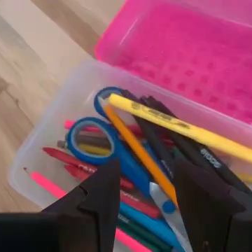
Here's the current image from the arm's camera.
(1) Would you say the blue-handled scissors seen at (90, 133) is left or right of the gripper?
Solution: left
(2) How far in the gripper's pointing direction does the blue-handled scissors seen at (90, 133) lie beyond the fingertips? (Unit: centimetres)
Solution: about 9.9 centimetres
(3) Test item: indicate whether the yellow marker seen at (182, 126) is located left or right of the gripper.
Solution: right
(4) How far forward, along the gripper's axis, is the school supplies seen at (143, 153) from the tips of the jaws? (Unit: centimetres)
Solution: about 6.7 centimetres
